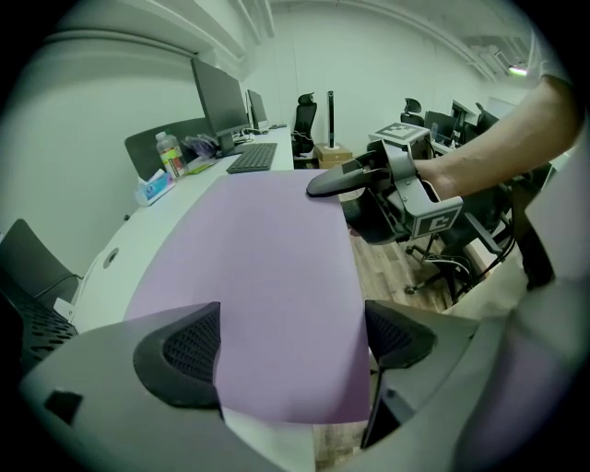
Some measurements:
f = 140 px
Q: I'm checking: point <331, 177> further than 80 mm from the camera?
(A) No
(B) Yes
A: B
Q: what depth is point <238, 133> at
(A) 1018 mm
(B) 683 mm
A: A
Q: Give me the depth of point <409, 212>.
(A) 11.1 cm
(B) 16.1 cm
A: A
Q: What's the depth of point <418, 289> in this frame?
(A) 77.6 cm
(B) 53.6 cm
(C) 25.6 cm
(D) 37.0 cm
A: A
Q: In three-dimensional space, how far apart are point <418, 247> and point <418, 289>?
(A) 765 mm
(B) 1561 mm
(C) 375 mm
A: C
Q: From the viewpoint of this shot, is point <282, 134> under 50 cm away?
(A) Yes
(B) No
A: B
